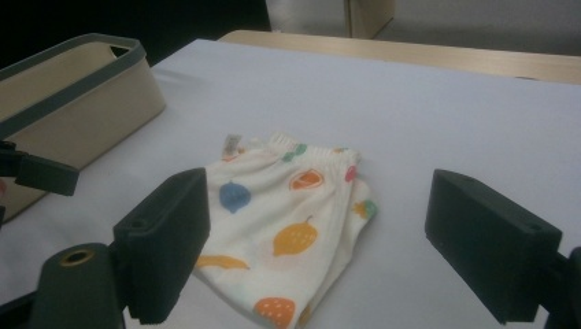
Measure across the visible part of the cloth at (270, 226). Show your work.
Actual size ≈ 14.1 cm
Endpoints: (230, 301), (314, 147)
Apparent size = √((314 − 230)² + (301 − 147)²) = 175 px
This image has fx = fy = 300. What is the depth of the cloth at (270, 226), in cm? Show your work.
Distance = focal length × actual size ÷ apparent size = 300 × 14.1 ÷ 175 = 24.2 cm
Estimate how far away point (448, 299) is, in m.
0.179
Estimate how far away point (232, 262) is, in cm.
21.4
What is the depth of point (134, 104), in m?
0.379
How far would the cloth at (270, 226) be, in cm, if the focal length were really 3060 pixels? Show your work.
Distance = focal length × actual size ÷ apparent size = 3060 × 14.1 ÷ 175 = 246.5 cm
